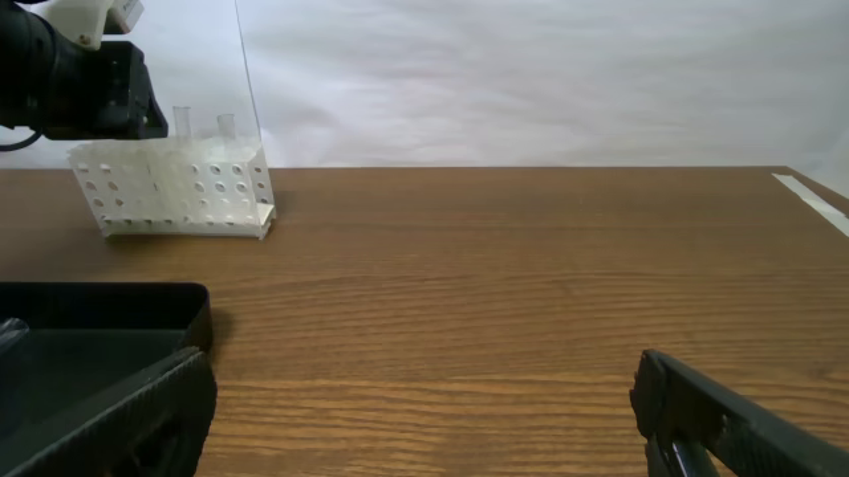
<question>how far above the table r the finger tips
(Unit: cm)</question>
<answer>17.2</answer>
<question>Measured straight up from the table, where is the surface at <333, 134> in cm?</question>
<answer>5.0</answer>
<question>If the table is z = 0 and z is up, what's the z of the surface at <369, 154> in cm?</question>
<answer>2.1</answer>
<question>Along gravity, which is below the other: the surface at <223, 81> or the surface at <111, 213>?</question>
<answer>surface at <111, 213></answer>
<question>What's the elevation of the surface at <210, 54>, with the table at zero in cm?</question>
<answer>15.4</answer>
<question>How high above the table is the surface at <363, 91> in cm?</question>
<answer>10.8</answer>
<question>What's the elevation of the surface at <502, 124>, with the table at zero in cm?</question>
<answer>6.4</answer>
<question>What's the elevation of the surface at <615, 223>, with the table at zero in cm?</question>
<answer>0.0</answer>
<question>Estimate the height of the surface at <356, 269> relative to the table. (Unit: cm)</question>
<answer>0.0</answer>
